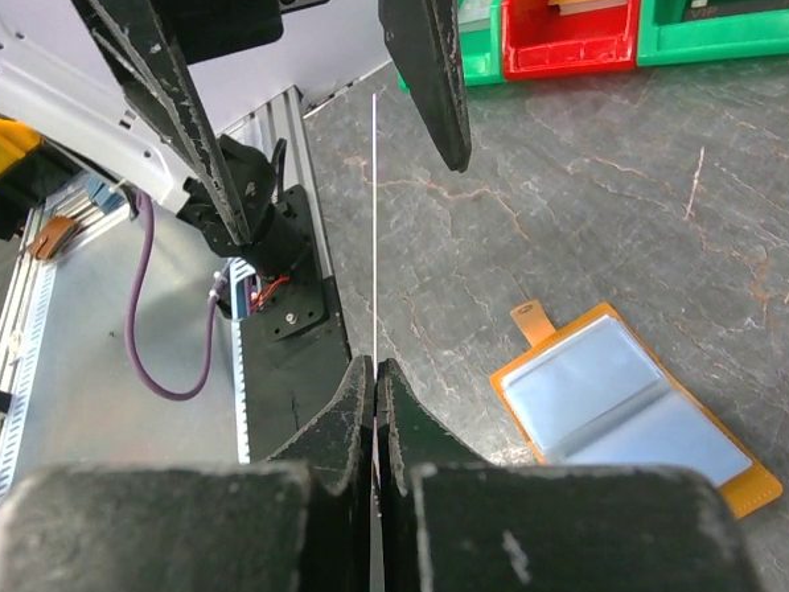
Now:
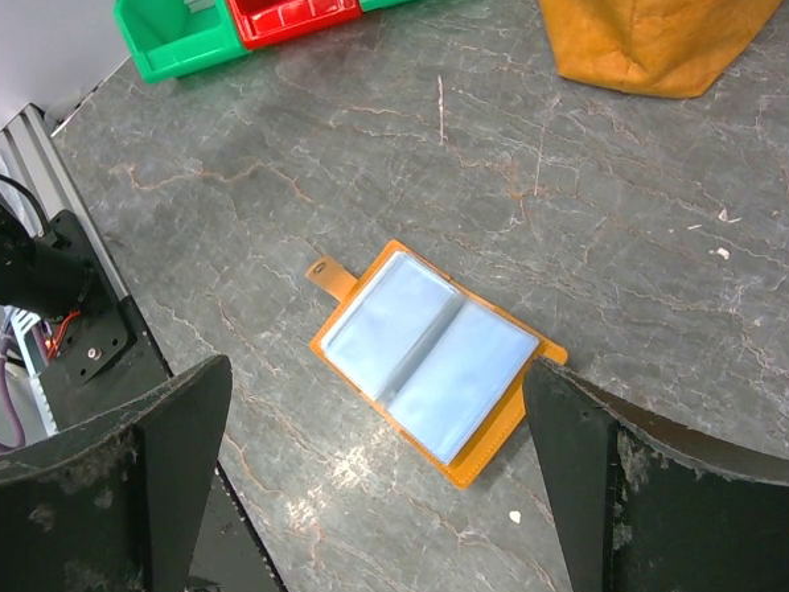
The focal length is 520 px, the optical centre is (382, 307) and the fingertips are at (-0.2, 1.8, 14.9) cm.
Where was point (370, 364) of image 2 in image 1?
[548, 418]
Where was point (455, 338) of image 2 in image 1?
[648, 424]
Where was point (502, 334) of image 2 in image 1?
[705, 439]
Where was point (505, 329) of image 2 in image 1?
[710, 434]
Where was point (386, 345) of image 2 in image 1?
[570, 406]
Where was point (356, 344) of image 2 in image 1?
[538, 393]
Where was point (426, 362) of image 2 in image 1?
[608, 438]
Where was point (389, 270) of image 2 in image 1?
[593, 331]
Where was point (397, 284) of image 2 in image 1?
[598, 349]
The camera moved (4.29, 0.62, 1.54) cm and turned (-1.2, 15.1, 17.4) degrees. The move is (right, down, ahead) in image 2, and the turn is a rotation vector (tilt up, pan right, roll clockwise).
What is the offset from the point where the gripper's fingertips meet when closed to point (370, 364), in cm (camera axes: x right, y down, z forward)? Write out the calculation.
In image 1: (548, 418)
Lens distortion: small
With the camera's turn undone = (548, 418) rotated by (1.2, -15.1, -17.4) degrees = (429, 370)
Parallax in x = 429 − 370 = 59 px
Pixels from centre = 429 − 382 = 47 px
Depth = (focal length × move right − pixels from centre × move ahead) / parallax = (520 × 4.29 − 47 × 1.54) / 59 = (2230.8 − 72.38) / 59 = 2158.42 / 59 = 36.6 cm
Right of the camera = (x − centre x) × depth / focal length = (370 − 382) × 36.6 / 520 = -0.8 cm
Down from the camera = (y − centre y) × depth / focal length = (364 − 307) × 36.6 / 520 = 4.0 cm
From the fingertips = (right, down, depth) − fingertips = (-0.8, 4.0, 36.6) − (-0.2, 1.8, 14.9) = (-0.6, 2.2, 21.7) cm
Would the fingertips close on that exact spot? no
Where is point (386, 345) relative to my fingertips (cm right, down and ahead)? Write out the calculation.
In image 1: (570, 406)
Lens distortion: small
With the camera's turn undone = (570, 406) rotated by (1.2, -15.1, -17.4) degrees = (445, 352)
Parallax in x = 445 − 386 = 59 px
Pixels from centre = 445 − 382 = 63 px
Depth = (focal length × move right − pixels from centre × move ahead) / parallax = (520 × 4.29 − 63 × 1.54) / 59 = (2230.8 − 97.02) / 59 = 2133.78 / 59 = 36.2 cm
Right of the camera = (x − centre x) × depth / focal length = (386 − 382) × 36.2 / 520 = 0.3 cm
Down from the camera = (y − centre y) × depth / focal length = (345 − 307) × 36.2 / 520 = 2.6 cm
From the fingertips = (right, down, depth) − fingertips = (0.3, 2.6, 36.2) − (-0.2, 1.8, 14.9) = (0.5, 0.8, 21.3) cm
Would the fingertips close on that exact spot? no
